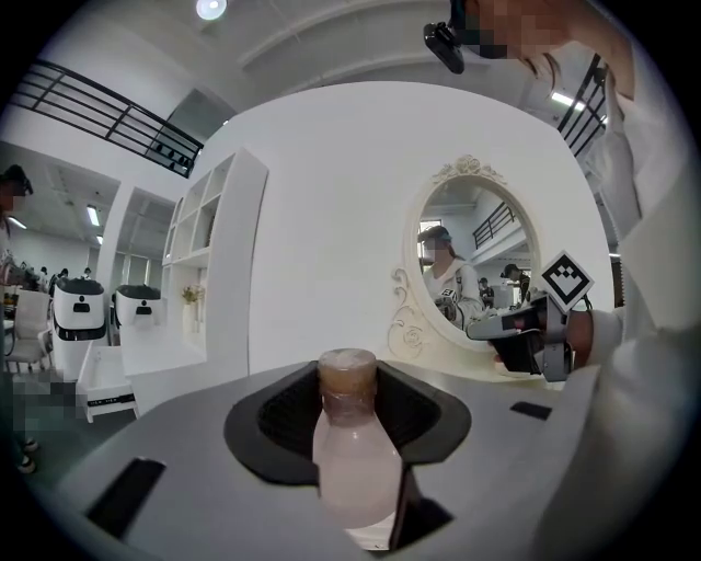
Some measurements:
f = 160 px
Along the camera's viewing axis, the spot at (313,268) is 68.9 cm out.
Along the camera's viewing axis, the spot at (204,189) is 81.2 cm out.
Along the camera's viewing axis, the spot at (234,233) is 72.4 cm out.
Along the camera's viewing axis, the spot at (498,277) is 45.2 cm out.
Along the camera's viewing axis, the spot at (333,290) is 64.7 cm out.
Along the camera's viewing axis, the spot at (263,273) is 79.4 cm out.
